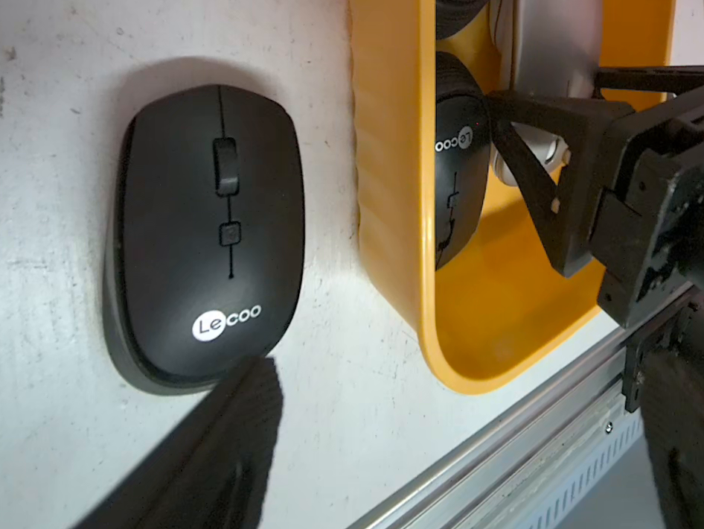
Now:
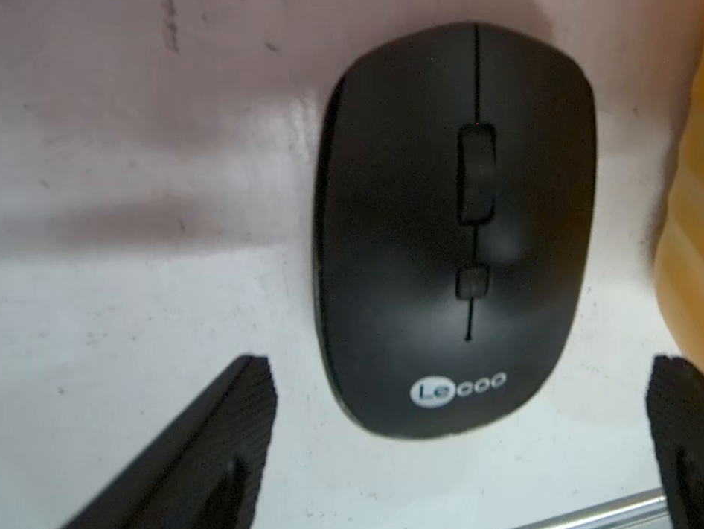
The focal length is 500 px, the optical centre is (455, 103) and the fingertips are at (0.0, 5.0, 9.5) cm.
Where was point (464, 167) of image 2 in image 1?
[218, 162]
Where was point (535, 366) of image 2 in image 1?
[282, 303]
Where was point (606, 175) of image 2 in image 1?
[313, 186]
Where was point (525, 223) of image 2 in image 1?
[260, 196]
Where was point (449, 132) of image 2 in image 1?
[206, 143]
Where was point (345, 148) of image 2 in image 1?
[139, 158]
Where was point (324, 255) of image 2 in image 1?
[123, 236]
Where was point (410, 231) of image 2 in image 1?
[185, 207]
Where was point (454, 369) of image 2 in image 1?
[223, 303]
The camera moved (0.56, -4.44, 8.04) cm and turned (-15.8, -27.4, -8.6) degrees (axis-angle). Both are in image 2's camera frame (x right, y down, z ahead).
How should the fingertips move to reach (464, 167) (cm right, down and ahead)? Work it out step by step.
In image 1: (218, 162)
Lens distortion: small
Without the rotation = (218, 162) rotated by (15.8, 27.4, 8.6) degrees = (477, 6)
Disparity in y = 6 - 167 = -161 px
Pixels from centre = 6 - 103 = -97 px
Depth = (focal length * move down - pixels from centre * move ahead) / disparity = (500 * (-4.44) - (-97) * 8.04) / (-161) = (-2220 - (-779.88)) / (-161) = -1440.12 / (-161) = 8.9 cm
Right of the camera = (x - centre x) * depth / focal length = (464 - 455) * 8.9 / 500 = 0.2 cm
Down from the camera = (y - centre y) * depth / focal length = (167 - 103) * 8.9 / 500 = 1.1 cm
From the fingertips = (right, down, depth) - fingertips = (0.2, 1.1, 8.9) - (0.0, 5.0, 9.5) = (0.2, -3.9, -0.6) cm
If I closed now, would that point be between the fingertips? no
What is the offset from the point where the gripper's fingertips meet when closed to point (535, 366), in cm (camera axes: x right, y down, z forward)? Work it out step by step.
In image 1: (282, 303)
Lens distortion: small
Without the rotation = (282, 303) rotated by (15.8, 27.4, 8.6) degrees = (517, 140)
Disparity in y = 140 - 366 = -226 px
Pixels from centre = 140 - 103 = 37 px
Depth = (focal length * move down - pixels from centre * move ahead) / disparity = (500 * (-4.44) - 37 * 8.04) / (-226) = (-2220 - 297.48) / (-226) = -2517.48 / (-226) = 11.1 cm
Right of the camera ≈ 1.8 cm
Down from the camera ≈ 5.5 cm
From the fingertips = (right, down, depth) - fingertips = (1.8, 5.5, 11.1) - (0.0, 5.0, 9.5) = (1.8, 0.5, 1.6) cm
If I closed now, would that point be between the fingertips? maybe
